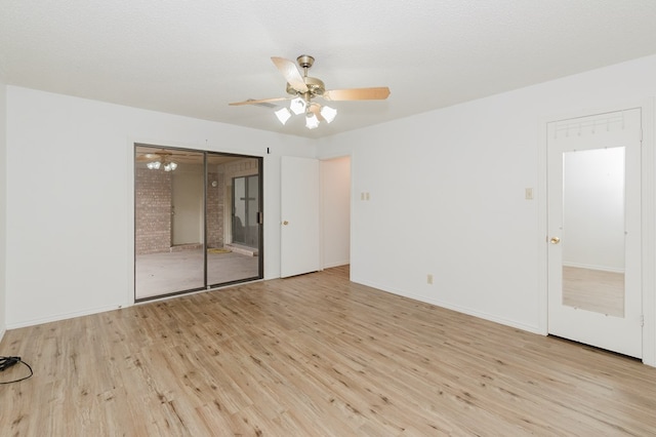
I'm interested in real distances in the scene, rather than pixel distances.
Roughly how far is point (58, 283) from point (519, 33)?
502cm

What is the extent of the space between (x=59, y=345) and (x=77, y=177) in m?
1.84

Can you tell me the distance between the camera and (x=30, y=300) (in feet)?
11.0

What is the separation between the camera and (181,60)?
2633 millimetres

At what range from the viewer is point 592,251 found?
2891 millimetres

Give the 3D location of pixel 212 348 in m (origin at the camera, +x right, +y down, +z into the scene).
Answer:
(-1.05, 1.18, 2.84)

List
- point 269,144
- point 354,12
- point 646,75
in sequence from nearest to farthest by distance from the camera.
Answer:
point 354,12 → point 646,75 → point 269,144

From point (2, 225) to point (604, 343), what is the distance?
5.85 metres

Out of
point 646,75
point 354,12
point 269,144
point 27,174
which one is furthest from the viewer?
point 269,144

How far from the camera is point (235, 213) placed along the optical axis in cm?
870

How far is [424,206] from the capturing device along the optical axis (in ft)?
13.7

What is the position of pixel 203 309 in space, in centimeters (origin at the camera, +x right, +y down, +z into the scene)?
(-155, 113, 389)

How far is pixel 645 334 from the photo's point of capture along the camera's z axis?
8.46 feet

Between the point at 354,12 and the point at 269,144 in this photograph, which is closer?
the point at 354,12

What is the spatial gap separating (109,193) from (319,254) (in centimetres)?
343

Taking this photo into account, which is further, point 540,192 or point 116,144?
point 116,144

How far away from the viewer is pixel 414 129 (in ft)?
14.0

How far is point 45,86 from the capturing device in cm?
325

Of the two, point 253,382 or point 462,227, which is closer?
point 253,382

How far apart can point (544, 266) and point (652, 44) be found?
77.5 inches

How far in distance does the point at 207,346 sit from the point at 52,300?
2.07 meters

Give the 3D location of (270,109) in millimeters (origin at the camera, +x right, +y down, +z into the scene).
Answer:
(-739, -1393, 3975)

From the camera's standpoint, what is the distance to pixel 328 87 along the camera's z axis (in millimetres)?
3227
